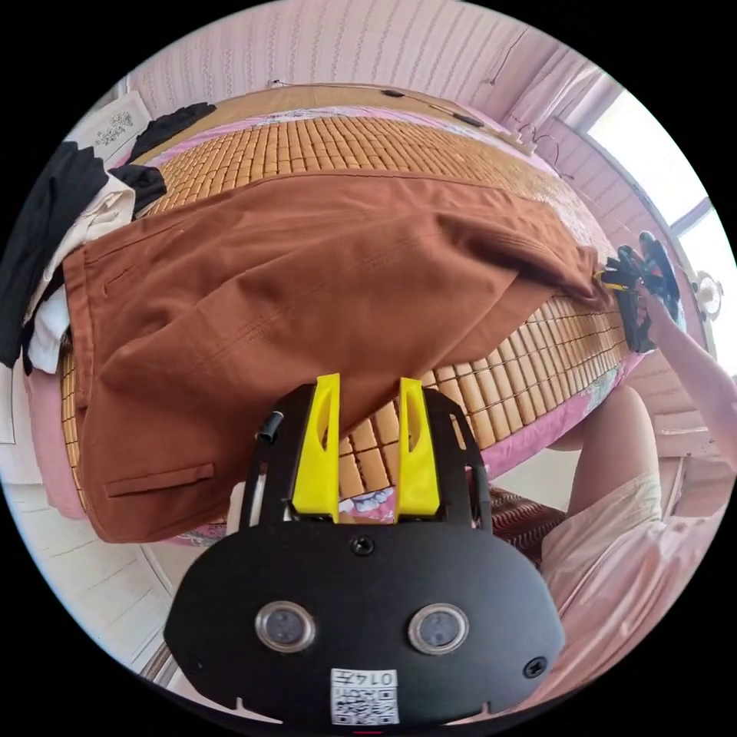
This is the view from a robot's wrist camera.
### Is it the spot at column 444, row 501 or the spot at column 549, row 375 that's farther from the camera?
the spot at column 549, row 375

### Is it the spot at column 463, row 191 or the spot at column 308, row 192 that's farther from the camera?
the spot at column 463, row 191

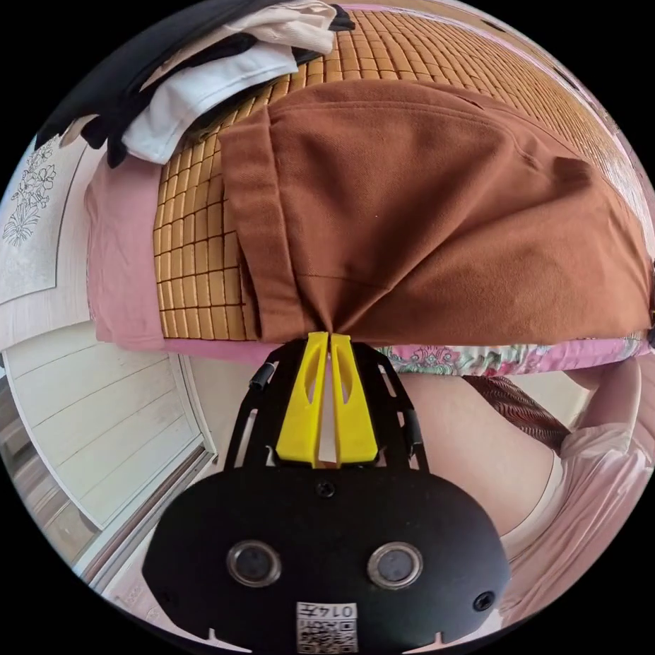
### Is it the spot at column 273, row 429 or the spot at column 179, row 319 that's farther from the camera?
the spot at column 179, row 319

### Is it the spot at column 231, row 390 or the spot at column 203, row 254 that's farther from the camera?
the spot at column 231, row 390

